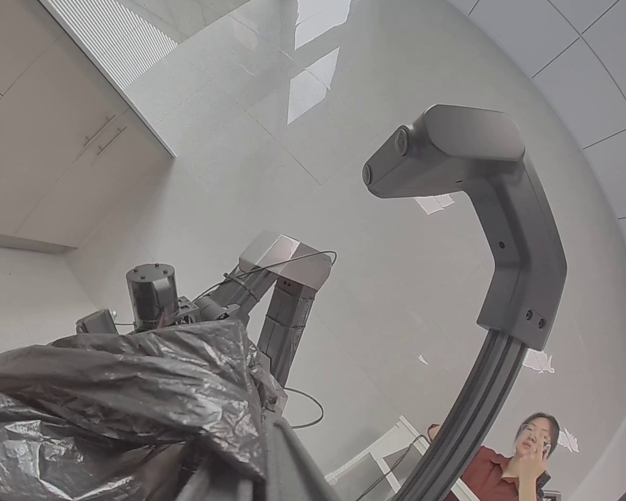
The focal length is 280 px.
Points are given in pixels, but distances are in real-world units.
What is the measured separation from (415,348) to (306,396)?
55.0 cm

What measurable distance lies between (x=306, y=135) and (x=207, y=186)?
0.518 meters

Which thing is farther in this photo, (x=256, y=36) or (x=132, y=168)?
(x=256, y=36)

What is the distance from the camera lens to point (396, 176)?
212 millimetres

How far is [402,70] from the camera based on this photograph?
1.394 m

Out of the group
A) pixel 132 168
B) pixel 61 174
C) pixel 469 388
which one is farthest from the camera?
pixel 132 168

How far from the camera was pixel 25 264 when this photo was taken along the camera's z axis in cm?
75.4

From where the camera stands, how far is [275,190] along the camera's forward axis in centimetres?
122.1

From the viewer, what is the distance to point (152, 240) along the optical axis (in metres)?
1.118

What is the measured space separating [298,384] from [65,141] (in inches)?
51.14

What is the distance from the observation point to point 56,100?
0.500m

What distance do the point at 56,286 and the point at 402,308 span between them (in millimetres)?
1563

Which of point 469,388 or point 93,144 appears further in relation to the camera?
point 93,144

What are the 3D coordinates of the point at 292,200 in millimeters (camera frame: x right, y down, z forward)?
(-87, -224, 1227)

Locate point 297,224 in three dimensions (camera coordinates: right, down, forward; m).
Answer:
(-0.066, -0.115, 1.219)

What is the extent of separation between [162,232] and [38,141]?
659 mm

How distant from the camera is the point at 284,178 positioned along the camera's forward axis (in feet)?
4.044

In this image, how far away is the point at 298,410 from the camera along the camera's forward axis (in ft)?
3.725

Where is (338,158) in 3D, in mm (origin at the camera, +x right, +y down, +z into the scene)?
(124, -428, 1278)

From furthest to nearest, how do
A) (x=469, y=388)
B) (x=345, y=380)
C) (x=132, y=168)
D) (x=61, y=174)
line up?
(x=345, y=380), (x=132, y=168), (x=61, y=174), (x=469, y=388)

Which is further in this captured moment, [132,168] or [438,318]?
[438,318]

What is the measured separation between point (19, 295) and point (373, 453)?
1.521 meters

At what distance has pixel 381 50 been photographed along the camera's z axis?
1.397 m
